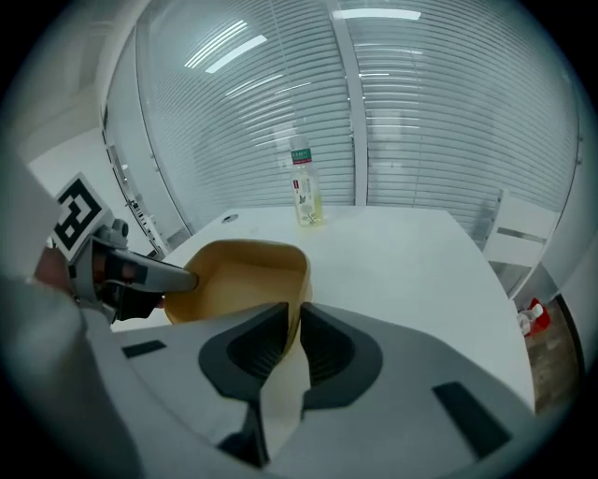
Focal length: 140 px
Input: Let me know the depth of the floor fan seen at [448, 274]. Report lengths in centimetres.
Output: No floor fan visible.
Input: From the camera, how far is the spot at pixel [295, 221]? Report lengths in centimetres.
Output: Around 37.2 cm.
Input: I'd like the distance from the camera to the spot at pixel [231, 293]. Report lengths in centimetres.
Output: Around 16.9 cm.
